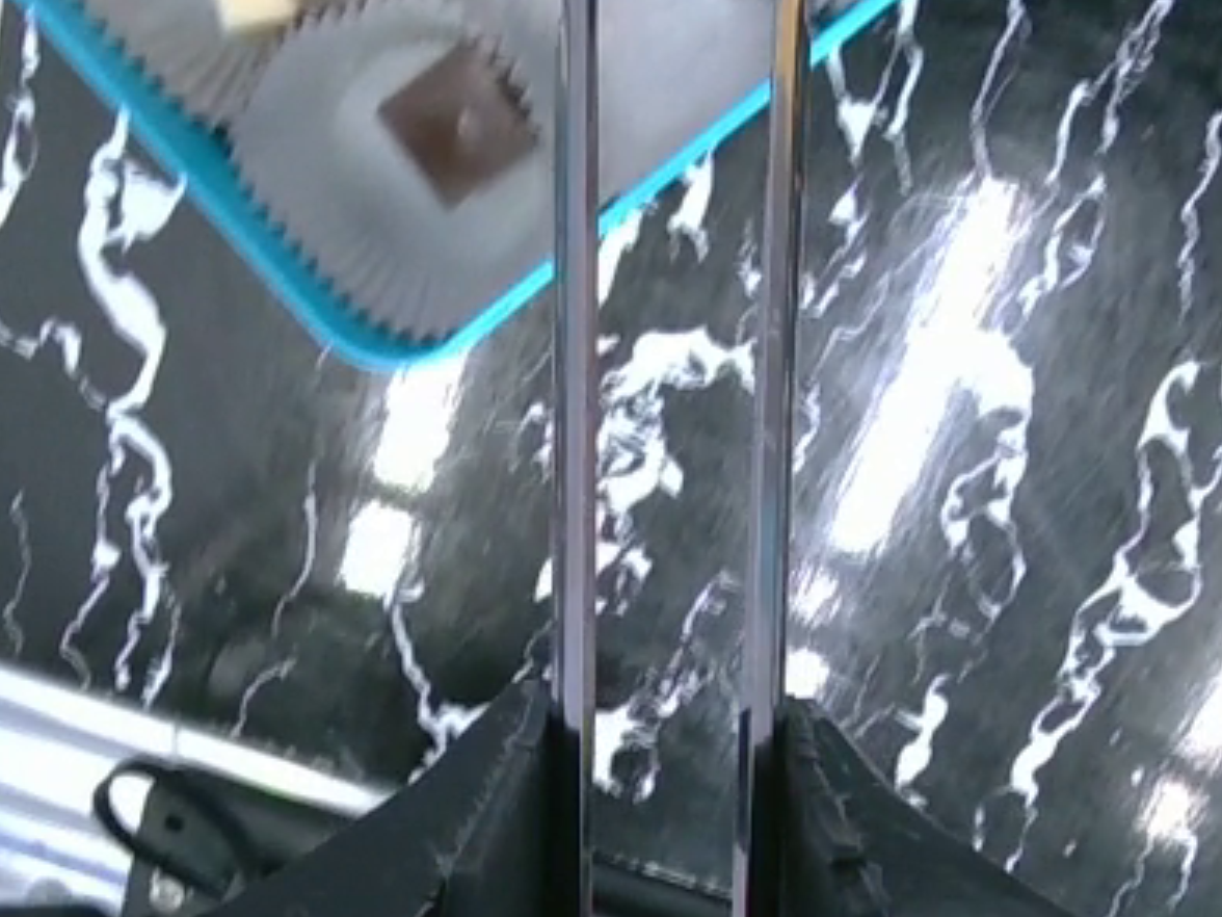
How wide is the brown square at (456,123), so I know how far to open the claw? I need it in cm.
The brown square at (456,123): about 2.7 cm.
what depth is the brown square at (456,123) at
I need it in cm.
The depth is 26.9 cm.
